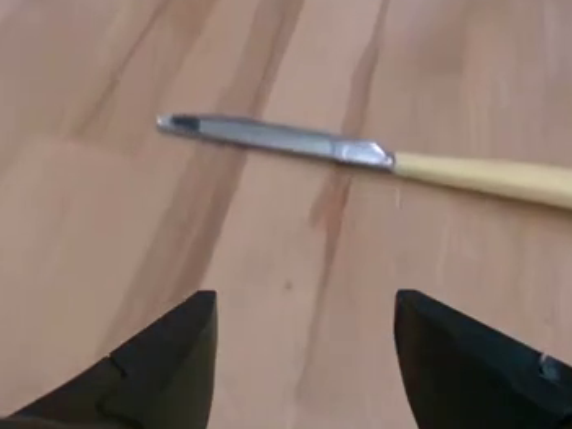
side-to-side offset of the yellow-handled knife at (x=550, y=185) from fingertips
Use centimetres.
12.3 right

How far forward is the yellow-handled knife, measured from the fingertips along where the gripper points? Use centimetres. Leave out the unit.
13.1

